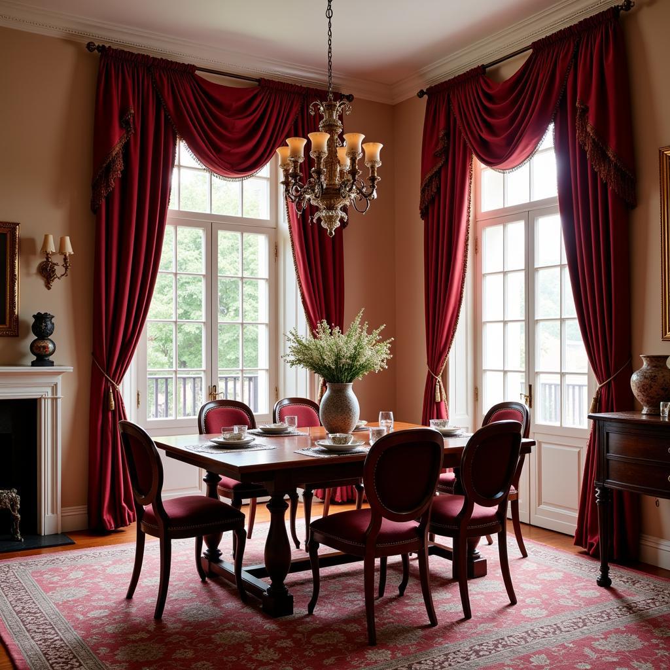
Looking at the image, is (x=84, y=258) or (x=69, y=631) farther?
(x=84, y=258)

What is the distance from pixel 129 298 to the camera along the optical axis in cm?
533

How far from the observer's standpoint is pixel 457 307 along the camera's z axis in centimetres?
592

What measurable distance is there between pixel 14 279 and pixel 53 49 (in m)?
1.68

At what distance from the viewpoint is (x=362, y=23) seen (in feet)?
17.4

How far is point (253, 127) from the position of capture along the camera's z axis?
5922 millimetres

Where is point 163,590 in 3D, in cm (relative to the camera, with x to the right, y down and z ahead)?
(-83, 123, 348)

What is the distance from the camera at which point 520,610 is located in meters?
3.58

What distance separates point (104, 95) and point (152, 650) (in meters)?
3.90

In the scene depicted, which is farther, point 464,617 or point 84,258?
point 84,258

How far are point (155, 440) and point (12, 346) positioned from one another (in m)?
1.59

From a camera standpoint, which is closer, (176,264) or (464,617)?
(464,617)

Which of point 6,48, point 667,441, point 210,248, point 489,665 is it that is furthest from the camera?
point 210,248

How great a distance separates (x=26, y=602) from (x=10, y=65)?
11.7 feet

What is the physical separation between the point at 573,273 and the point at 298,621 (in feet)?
9.30

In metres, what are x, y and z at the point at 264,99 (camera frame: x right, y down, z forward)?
(-0.58, -1.96, 5.99)

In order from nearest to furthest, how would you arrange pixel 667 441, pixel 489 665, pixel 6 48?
pixel 489 665 → pixel 667 441 → pixel 6 48

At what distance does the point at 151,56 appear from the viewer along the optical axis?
216 inches

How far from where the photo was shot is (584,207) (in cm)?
472

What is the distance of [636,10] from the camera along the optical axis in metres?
4.51

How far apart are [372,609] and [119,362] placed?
2921 mm

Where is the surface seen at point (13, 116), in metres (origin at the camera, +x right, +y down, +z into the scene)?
(-2.25, -1.53, 5.05)

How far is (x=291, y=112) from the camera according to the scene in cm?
612
